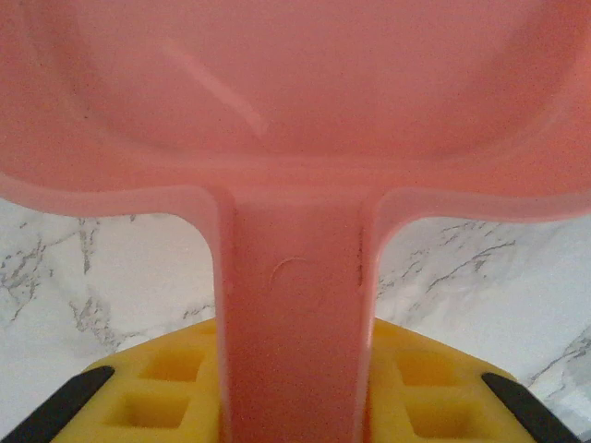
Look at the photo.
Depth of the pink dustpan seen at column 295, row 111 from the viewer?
0.09 m
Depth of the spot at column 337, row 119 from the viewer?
0.09 m
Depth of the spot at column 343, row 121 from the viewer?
0.09 m
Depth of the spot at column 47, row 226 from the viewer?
0.12 m
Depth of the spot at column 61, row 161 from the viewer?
0.07 m
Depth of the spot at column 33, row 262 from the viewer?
0.12 m
